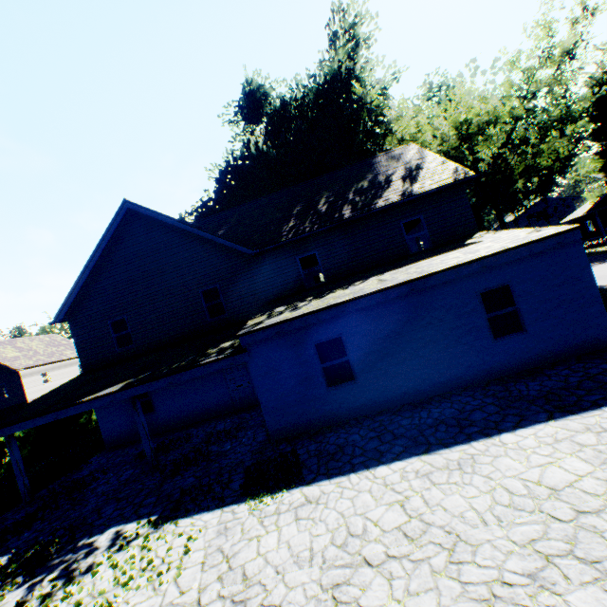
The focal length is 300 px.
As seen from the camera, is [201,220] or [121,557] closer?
[121,557]

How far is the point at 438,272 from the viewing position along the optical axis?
8781mm

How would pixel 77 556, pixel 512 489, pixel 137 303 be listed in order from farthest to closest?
pixel 137 303 > pixel 77 556 > pixel 512 489

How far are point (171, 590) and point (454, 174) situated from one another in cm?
1645

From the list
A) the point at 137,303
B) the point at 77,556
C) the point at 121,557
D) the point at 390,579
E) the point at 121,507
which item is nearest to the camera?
the point at 390,579

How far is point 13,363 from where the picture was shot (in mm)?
32656

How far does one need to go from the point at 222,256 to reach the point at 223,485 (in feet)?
32.8

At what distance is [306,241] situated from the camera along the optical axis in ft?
46.8

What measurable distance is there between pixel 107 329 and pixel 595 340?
63.1ft

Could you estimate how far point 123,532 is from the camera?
688 cm

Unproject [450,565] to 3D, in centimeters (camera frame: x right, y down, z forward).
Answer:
(180, 322, 372)

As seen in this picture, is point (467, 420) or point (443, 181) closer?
point (467, 420)

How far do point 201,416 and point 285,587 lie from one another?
1177 centimetres

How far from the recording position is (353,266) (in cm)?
1405

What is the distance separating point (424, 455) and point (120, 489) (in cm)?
913

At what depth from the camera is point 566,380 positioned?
730cm

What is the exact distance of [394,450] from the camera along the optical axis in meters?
6.70

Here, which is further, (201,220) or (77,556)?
(201,220)

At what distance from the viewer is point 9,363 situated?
32.3 meters

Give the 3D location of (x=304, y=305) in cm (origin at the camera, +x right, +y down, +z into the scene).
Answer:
(5, 8, 1023)

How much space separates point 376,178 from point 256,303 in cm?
924

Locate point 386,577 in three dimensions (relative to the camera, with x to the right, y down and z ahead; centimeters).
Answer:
(105, 346, 384)

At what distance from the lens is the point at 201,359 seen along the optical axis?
9.82 m
